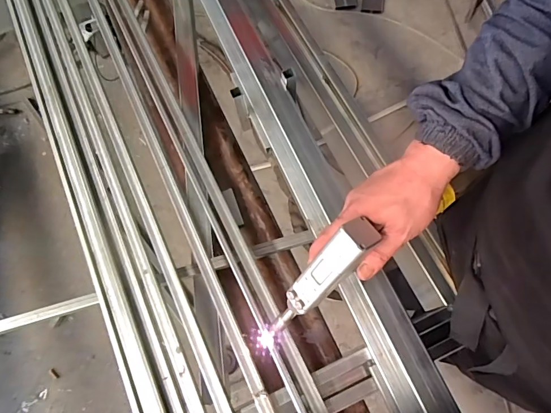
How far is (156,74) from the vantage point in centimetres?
74.9

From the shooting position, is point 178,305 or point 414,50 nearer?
point 178,305

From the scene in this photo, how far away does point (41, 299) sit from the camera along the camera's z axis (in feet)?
4.212

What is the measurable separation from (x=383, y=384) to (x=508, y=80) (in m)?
0.393

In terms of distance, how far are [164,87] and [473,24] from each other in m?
1.440

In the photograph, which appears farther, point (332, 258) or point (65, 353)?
point (65, 353)

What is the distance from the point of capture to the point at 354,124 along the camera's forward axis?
27.68 inches

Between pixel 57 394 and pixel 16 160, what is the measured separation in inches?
37.93

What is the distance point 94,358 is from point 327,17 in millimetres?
1674

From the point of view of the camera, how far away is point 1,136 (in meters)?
1.619

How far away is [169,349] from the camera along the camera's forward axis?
1.819 feet

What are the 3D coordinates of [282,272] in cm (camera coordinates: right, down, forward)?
(1.3, 12.0, 69.5)

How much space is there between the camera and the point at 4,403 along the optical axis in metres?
1.243

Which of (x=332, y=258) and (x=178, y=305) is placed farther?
(x=178, y=305)

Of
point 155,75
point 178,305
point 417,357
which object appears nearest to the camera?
point 417,357

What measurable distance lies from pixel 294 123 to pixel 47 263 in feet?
3.950

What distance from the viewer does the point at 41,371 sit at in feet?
4.199

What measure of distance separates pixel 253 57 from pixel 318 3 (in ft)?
4.422

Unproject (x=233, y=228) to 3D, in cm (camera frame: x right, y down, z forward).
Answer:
(-6.8, 3.6, 61.8)

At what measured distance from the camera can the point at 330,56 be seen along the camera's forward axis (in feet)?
5.436

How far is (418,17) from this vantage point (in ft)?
5.545

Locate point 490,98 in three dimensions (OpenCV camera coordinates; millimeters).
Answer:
(202, -101, 361)

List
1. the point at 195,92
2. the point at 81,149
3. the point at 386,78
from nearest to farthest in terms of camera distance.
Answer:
the point at 81,149 < the point at 195,92 < the point at 386,78
